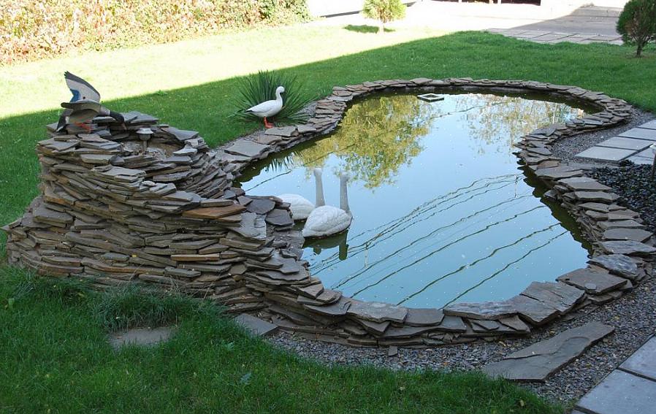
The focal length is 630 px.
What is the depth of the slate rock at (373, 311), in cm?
408.6
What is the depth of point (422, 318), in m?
4.102
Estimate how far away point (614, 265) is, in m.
4.766
